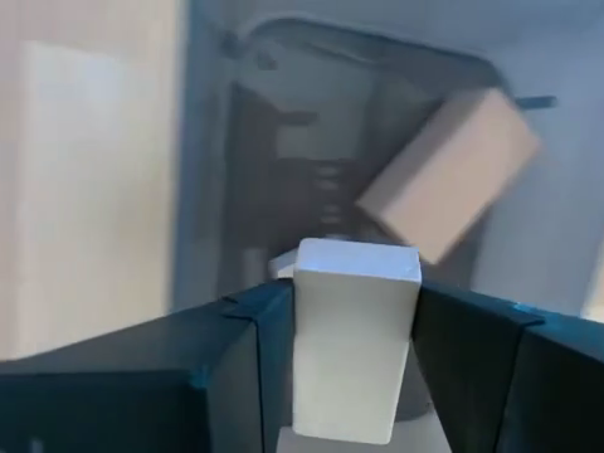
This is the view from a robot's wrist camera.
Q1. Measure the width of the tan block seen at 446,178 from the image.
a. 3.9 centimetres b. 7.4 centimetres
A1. a.

